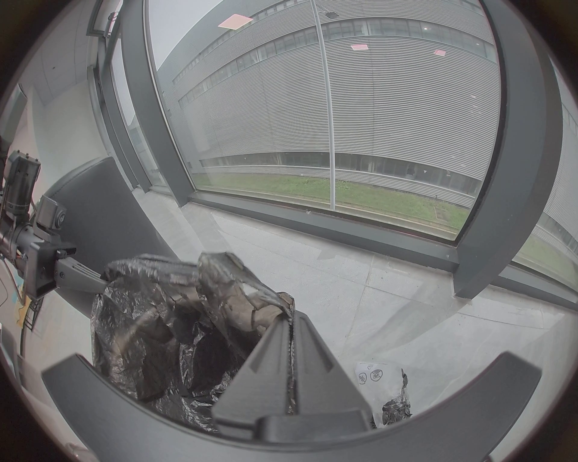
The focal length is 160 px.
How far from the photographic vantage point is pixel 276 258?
495 mm

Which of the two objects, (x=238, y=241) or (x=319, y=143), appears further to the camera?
(x=238, y=241)

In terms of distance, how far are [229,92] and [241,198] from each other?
47.1 centimetres

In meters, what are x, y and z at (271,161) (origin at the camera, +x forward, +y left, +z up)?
(0.544, 0.061, 0.257)

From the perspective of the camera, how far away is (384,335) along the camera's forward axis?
0.271 meters

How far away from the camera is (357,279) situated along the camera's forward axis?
0.389 m

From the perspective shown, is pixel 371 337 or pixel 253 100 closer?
pixel 371 337

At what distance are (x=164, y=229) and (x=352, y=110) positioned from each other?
105.9 cm

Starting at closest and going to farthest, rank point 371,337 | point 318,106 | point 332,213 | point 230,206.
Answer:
point 371,337, point 318,106, point 332,213, point 230,206

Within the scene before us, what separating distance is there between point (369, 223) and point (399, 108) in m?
0.338

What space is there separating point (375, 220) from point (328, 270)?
224 millimetres

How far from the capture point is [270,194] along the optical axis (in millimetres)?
662

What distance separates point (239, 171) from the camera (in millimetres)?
669

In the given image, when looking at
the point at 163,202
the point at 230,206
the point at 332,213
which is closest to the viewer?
the point at 332,213

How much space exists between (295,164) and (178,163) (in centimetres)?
85.9

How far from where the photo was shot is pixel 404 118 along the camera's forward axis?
0.258 m

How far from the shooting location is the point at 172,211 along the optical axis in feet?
3.122

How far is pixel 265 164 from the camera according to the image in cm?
56.7

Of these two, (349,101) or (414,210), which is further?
(414,210)

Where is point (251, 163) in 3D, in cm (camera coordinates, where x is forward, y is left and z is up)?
(60.1, 15.3, 28.1)

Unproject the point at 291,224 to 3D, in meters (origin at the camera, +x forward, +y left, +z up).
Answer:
(0.571, -0.010, 0.026)

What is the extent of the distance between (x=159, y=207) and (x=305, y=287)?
1.401 metres

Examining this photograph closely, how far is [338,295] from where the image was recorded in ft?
1.204
